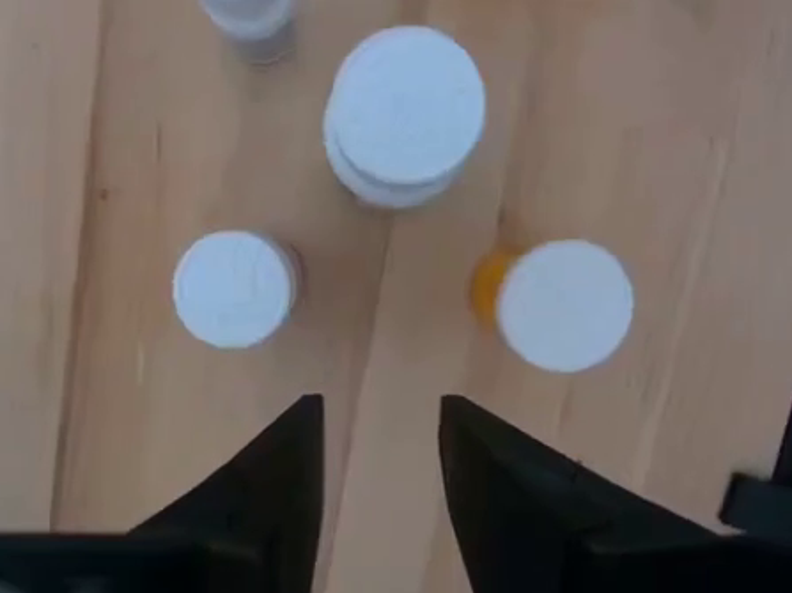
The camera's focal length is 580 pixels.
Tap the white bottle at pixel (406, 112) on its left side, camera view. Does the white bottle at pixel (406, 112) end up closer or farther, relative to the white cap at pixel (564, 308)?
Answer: closer
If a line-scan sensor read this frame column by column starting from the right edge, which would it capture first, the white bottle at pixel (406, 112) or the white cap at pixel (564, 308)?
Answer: the white cap
